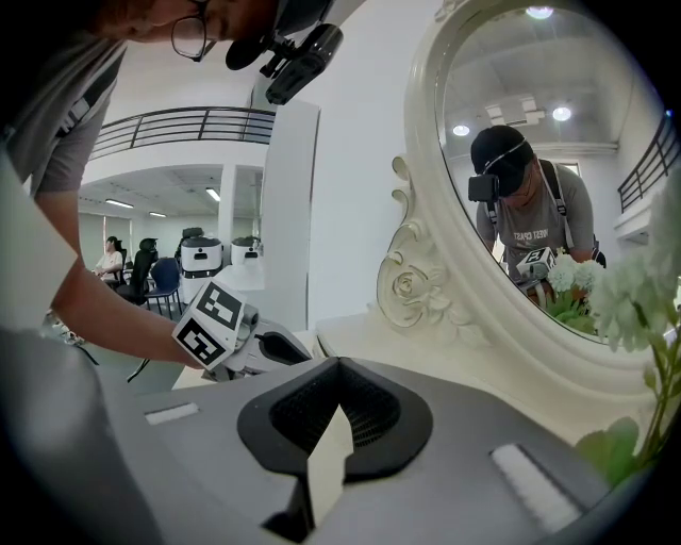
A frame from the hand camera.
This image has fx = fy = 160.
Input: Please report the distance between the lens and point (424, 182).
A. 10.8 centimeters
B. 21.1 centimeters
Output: B.
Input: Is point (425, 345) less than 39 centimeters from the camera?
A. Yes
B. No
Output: A.
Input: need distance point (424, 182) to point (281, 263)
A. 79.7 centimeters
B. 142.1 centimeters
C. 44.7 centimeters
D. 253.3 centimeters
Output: A.
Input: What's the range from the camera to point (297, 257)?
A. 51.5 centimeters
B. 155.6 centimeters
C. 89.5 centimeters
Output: C.
